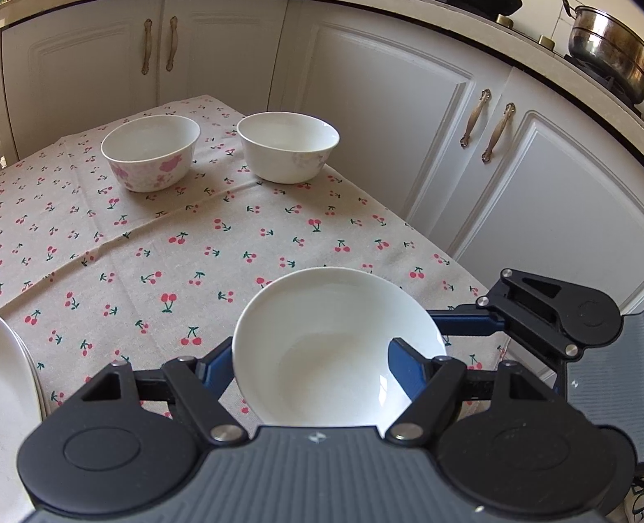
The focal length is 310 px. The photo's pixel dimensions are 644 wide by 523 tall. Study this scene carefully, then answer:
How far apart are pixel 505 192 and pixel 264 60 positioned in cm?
74.4

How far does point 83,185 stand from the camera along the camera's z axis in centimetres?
26.5

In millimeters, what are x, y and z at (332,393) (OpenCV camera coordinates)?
(6, 69, 151)

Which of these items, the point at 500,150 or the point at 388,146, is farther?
the point at 388,146

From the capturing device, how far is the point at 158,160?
237 millimetres

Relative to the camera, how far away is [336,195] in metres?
0.333

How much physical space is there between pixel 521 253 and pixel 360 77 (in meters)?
0.559

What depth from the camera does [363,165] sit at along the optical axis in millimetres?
787

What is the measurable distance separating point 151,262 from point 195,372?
0.516 ft

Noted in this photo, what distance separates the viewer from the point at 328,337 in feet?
0.563

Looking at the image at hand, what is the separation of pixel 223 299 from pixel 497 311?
0.603 feet

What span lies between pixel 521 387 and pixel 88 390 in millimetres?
133

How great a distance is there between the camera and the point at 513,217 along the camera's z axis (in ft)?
1.817

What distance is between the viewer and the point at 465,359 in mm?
221

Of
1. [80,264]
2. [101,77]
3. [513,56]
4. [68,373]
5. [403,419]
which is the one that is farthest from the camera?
[101,77]

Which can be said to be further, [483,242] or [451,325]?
[483,242]

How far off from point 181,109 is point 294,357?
45.5 centimetres

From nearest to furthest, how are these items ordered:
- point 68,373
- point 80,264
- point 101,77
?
1. point 68,373
2. point 80,264
3. point 101,77

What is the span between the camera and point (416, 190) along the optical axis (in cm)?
71.4

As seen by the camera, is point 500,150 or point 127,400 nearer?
point 127,400

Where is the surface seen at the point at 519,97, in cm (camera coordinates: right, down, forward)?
(37.6, -31.6, 43.2)

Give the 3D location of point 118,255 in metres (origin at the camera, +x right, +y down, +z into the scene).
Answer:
(-0.171, -0.006, 0.217)

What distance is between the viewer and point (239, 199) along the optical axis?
0.295 meters
